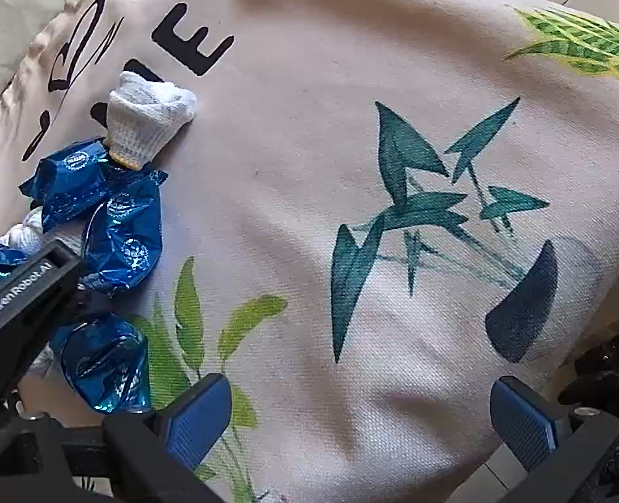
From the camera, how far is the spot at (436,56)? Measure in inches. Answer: 10.2
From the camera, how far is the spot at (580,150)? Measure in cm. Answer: 20.3
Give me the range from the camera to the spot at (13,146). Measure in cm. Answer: 46.8
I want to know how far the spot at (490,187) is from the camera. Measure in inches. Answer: 8.7
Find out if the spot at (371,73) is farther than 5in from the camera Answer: Yes
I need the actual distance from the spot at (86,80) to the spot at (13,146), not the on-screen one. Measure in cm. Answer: 15.3
